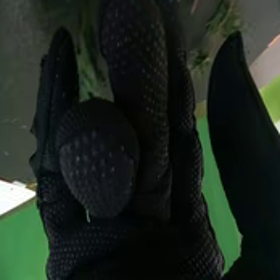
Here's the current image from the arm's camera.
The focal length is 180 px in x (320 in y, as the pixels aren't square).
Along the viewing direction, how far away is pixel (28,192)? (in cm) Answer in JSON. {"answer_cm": 33.5}
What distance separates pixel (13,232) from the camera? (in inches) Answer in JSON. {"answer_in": 45.3}
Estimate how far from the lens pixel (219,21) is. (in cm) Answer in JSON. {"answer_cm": 18.3}
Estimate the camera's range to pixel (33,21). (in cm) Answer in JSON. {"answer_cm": 10.0}
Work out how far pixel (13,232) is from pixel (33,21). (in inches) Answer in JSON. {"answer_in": 53.4}
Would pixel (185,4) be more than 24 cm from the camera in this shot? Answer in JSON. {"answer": false}
